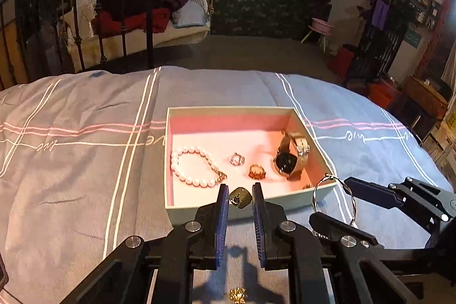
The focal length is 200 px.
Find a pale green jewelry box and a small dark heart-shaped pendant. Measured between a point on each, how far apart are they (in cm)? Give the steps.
Pale green jewelry box: pixel (185, 216), depth ≈ 18.2 cm
Small dark heart-shaped pendant: pixel (240, 197), depth ≈ 12.6 cm
Difference across the image ≈ 6.7 cm
Depth difference = 18.2 − 12.6 = 5.6 cm
Straight-line distance = √(difference across the image² + depth difference²) = √(6.7² + 5.6²) = 8.7 cm
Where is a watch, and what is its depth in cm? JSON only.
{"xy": [290, 157], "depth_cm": 28.8}
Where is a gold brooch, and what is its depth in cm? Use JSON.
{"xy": [238, 296], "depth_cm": 14.7}
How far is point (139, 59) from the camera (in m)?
1.403
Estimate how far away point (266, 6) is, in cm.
211.4
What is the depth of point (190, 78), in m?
0.416
